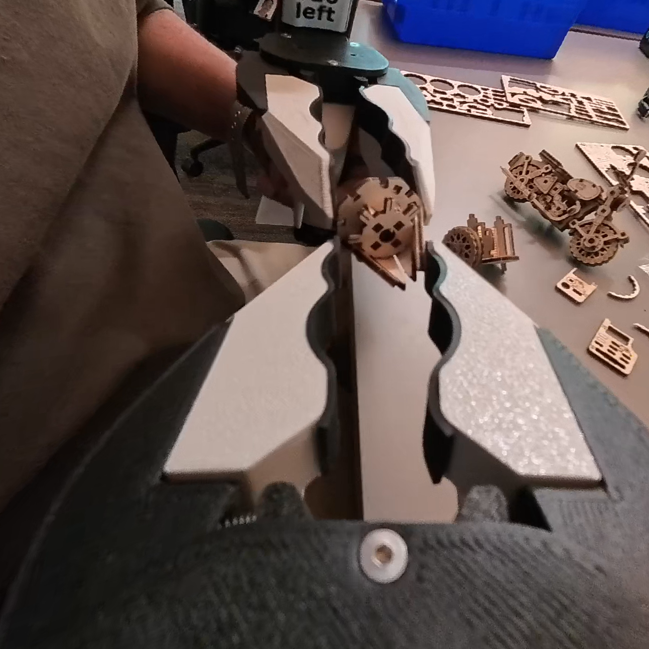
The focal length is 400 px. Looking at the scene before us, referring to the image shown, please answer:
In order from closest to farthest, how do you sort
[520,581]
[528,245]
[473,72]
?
[520,581] → [528,245] → [473,72]

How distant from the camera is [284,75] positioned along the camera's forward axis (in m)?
0.19

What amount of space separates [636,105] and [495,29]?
9.41 inches

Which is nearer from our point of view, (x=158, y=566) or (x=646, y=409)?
(x=158, y=566)

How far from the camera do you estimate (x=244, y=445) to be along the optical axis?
0.07 meters

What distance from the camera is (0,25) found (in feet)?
0.47

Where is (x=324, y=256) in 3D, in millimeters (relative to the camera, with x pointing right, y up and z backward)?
(1, 21, -119)

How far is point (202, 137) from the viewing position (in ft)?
5.39

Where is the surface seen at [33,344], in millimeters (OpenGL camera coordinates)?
(-111, -6, -178)

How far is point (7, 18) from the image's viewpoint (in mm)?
145

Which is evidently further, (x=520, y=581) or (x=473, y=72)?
(x=473, y=72)

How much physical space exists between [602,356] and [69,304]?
0.983ft

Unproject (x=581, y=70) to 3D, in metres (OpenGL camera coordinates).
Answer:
(0.415, 0.412, -0.551)

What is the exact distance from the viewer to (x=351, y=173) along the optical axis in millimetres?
243

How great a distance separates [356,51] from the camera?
8.66 inches

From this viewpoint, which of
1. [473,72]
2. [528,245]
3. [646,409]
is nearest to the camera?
[646,409]

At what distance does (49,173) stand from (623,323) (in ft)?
1.11

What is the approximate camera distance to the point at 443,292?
101mm

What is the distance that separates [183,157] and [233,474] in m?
1.70

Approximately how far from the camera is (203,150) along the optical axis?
146.5 centimetres

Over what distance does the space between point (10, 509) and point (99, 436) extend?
35 mm

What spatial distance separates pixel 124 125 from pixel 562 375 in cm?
28.9
